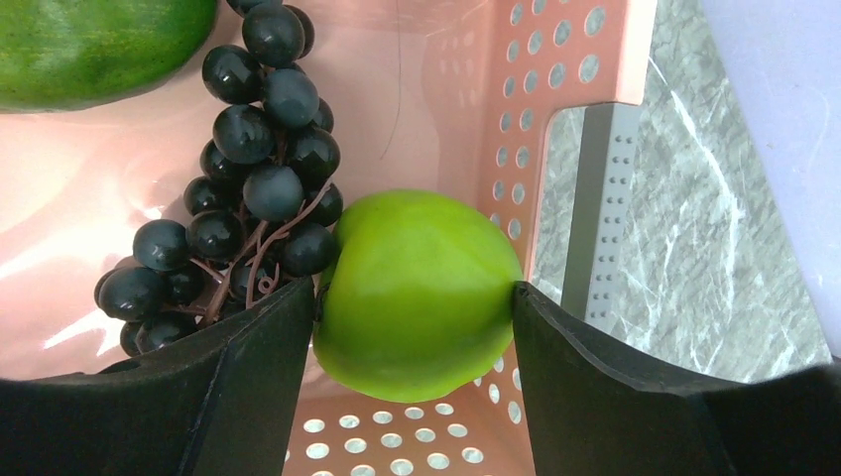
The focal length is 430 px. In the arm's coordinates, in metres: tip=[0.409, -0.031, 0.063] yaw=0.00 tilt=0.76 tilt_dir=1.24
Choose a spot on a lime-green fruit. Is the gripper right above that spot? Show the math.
Lime-green fruit: at (413, 331)
Going straight down, the gripper lands at: (411, 290)
Offset right in the picture ≈ -0.005 m
Offset up in the picture ≈ -0.007 m
Picture right, in the arm's axes = (cos(yaw), sin(yaw)) = (cos(0.00), sin(0.00)) = (1.000, 0.000)
Picture up, in the arm's axes = (-sin(yaw), cos(yaw)) = (0.000, 1.000)
Move = offset right * picture right + offset up * picture up = -0.005 * (1.000, 0.000) + (-0.007) * (0.000, 1.000) = (-0.005, -0.007) m
Target = tip + move = (0.409, -0.031) + (-0.005, -0.007) = (0.404, -0.038) m
Distance to move = sqrt((-0.005)^2 + (-0.007)^2) = 0.009 m
Lined up (within 0.02 m)? 0.009 < 0.02, so yes
